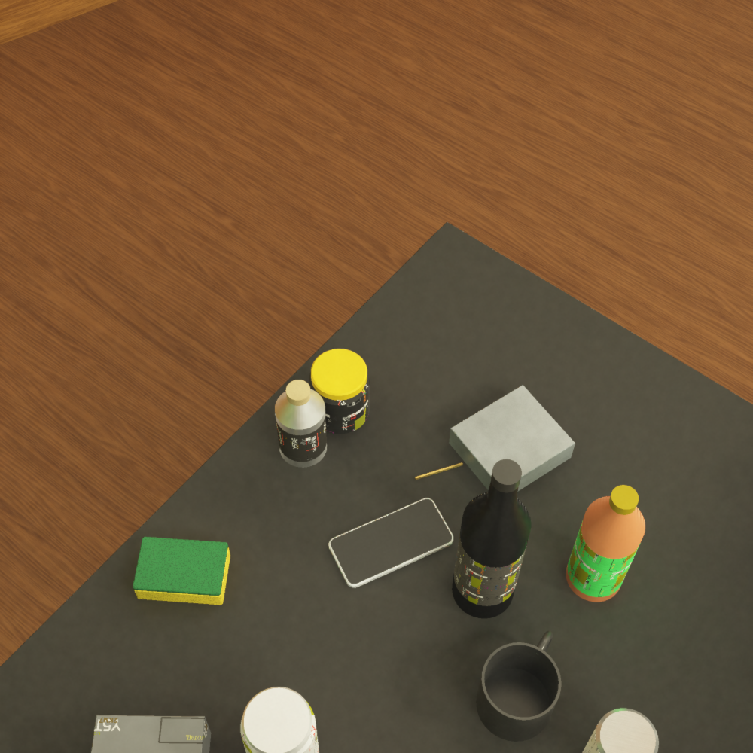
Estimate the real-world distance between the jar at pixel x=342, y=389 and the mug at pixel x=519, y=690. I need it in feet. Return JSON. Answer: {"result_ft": 1.4}
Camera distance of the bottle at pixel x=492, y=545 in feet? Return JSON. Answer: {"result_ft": 4.2}
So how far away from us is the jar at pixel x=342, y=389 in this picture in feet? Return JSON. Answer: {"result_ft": 4.9}
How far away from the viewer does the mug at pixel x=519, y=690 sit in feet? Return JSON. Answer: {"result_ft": 4.5}
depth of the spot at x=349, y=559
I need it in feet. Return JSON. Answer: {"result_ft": 4.8}
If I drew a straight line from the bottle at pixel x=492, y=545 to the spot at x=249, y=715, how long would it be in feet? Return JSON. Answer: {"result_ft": 1.0}
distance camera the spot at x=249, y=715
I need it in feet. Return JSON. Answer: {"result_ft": 4.0}
